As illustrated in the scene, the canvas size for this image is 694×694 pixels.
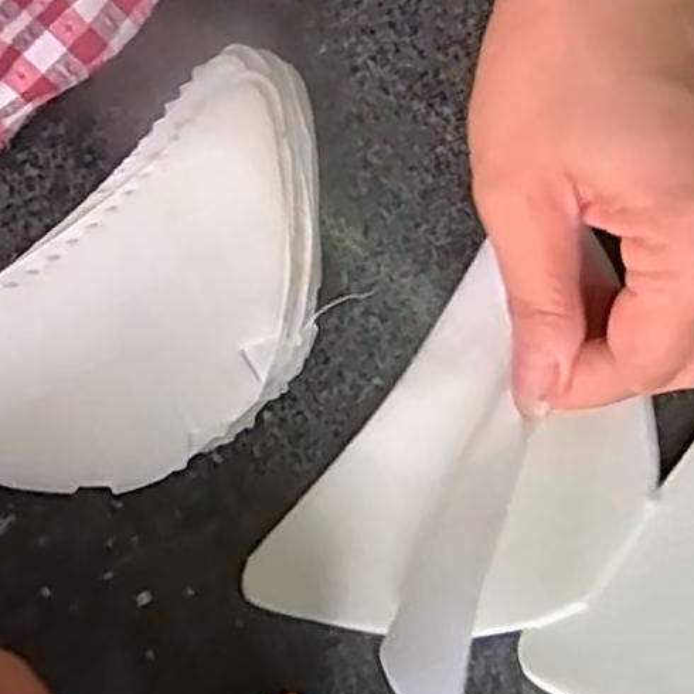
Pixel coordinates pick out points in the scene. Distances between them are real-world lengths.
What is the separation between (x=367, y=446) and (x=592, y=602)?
7.3 centimetres

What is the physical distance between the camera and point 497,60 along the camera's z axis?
22.3 centimetres

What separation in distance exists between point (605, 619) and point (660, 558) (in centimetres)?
2.2

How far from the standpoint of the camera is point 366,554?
26.8cm

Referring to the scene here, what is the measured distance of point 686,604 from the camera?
25.4 centimetres

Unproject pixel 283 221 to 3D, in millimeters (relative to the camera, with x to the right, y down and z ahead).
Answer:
(-19, -38, 270)

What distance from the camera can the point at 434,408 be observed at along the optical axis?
0.273 m

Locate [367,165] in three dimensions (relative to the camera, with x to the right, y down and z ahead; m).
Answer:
(0.006, -0.058, 0.287)

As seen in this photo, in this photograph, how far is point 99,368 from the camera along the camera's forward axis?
10.30 inches

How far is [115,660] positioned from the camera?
0.888 ft

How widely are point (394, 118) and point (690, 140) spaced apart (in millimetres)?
110

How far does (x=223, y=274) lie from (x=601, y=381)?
10.9 cm

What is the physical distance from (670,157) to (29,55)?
166mm

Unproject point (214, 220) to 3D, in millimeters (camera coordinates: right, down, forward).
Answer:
(-39, -38, 268)

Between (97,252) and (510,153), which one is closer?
(510,153)

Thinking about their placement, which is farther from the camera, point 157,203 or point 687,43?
point 157,203

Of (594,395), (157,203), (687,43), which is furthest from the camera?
(157,203)

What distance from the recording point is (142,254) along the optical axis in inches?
10.49

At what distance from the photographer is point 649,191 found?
20.3cm

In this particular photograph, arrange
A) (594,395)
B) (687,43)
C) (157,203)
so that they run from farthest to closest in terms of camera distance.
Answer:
(157,203) > (594,395) > (687,43)

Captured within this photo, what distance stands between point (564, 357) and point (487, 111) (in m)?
0.068

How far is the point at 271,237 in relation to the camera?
0.268m
